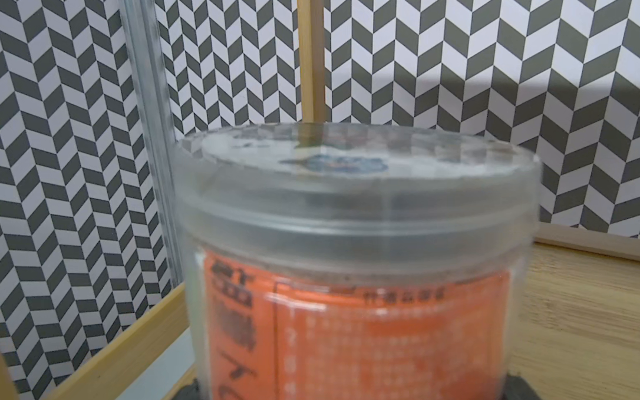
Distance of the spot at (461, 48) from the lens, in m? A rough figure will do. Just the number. 0.38
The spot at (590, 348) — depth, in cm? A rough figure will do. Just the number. 17
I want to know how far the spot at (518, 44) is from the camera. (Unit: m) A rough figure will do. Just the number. 0.35
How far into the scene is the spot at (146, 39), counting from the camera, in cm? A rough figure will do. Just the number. 55
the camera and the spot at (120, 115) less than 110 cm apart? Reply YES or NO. YES
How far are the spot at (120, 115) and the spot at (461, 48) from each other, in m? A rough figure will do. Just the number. 0.46
